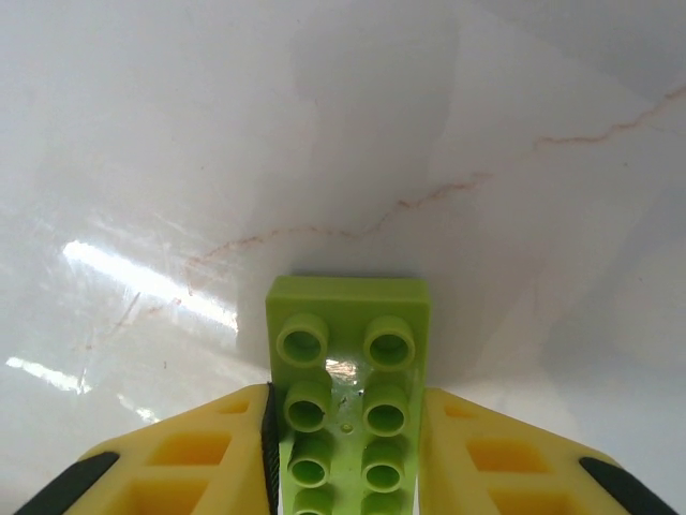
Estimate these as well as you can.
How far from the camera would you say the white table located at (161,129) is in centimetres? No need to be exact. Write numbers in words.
Eight centimetres

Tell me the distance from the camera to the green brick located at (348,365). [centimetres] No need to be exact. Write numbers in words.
Eight centimetres

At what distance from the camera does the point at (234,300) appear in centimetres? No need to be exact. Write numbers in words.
Ten centimetres

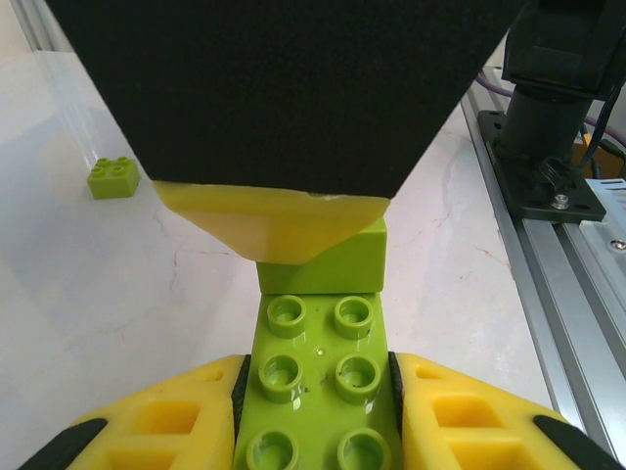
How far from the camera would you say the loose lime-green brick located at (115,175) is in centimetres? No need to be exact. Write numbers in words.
Thirty-one centimetres

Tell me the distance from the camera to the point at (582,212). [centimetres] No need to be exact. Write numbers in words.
Thirty centimetres

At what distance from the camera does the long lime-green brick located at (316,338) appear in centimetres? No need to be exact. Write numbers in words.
Nine centimetres

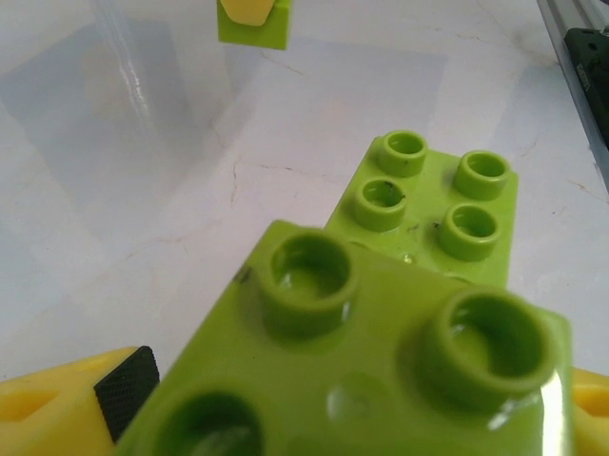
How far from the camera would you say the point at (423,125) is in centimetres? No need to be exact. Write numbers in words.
Twenty-seven centimetres

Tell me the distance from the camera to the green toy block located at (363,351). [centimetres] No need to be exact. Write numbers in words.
Four centimetres

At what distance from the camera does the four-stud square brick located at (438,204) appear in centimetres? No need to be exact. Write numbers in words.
Seven centimetres

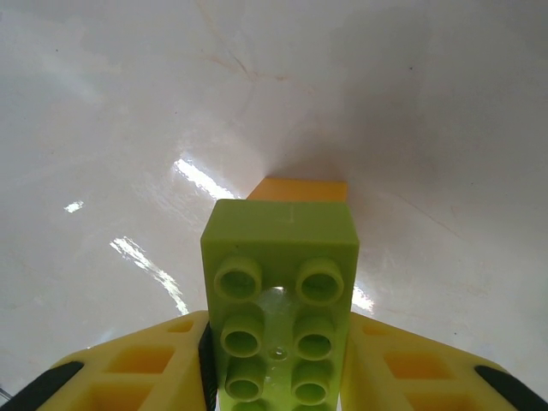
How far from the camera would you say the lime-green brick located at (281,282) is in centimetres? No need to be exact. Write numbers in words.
Seven centimetres

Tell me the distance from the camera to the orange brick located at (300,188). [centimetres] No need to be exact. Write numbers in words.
Twelve centimetres

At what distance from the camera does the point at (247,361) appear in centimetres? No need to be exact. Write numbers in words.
Eight centimetres

